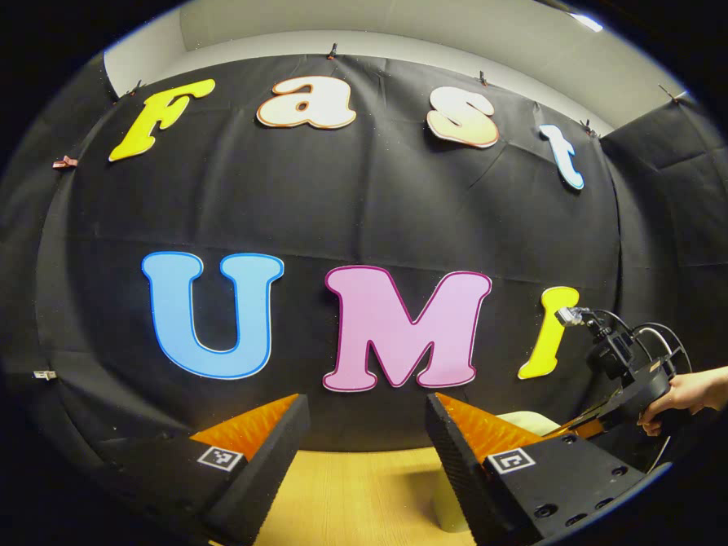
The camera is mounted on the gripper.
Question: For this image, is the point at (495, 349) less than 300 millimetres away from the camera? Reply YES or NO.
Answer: NO

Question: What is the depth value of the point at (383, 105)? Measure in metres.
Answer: The range from the camera to the point at (383, 105) is 0.456 metres.

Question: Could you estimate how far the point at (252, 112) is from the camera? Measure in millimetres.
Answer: The range from the camera to the point at (252, 112) is 432 millimetres.

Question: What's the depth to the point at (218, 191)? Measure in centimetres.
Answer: Measured from the camera, the point at (218, 191) is 43.0 centimetres away.

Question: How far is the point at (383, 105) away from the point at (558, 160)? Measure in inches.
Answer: As the crow flies, the point at (383, 105) to the point at (558, 160) is 18.9 inches.

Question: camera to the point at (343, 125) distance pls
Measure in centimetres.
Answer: Along the camera's viewing axis, the point at (343, 125) is 44.9 centimetres out.

